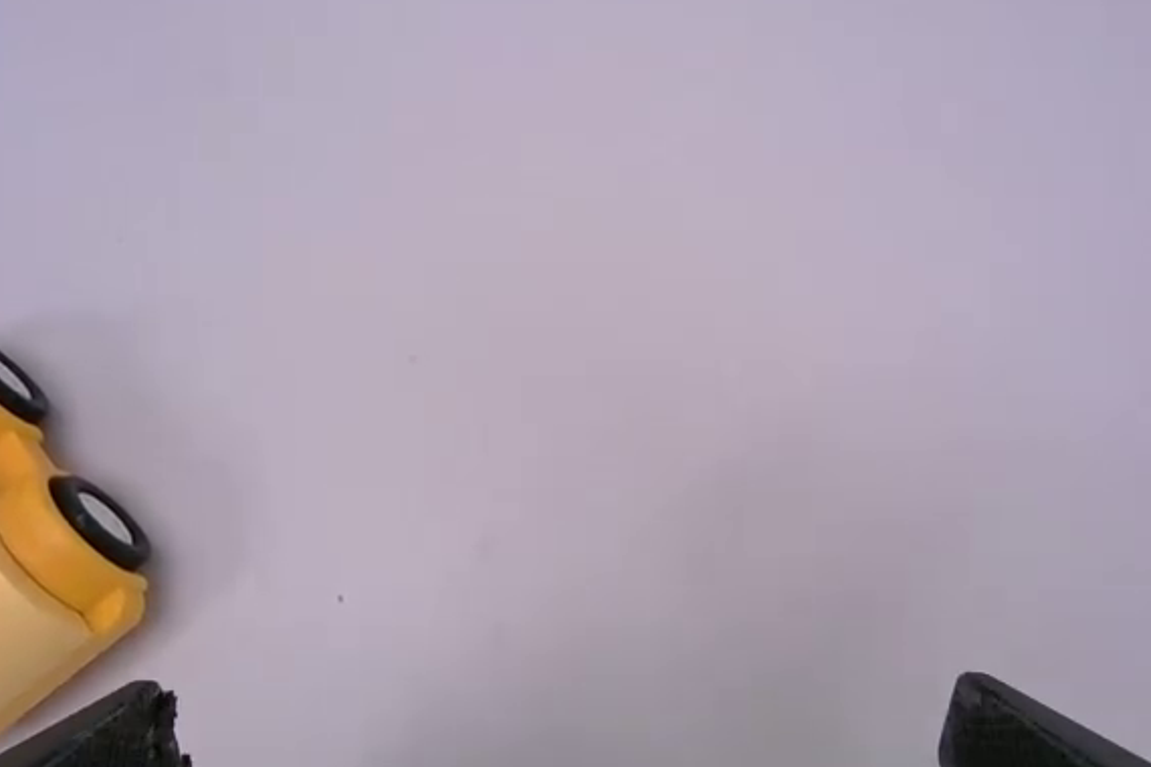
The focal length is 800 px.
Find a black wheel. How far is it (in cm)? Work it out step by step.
Pixel: (89, 509)
Endpoints: (56, 476), (142, 562)
Size in the image = √((142 − 56)² + (562 − 476)²) = 122 px
Actual size ≈ 2.6 cm
Distance = focal length × actual size / size in the image = 800 × 2.6 / 122 = 17.0 cm
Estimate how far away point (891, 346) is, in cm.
20.7
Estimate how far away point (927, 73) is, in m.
0.233
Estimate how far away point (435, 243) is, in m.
0.218
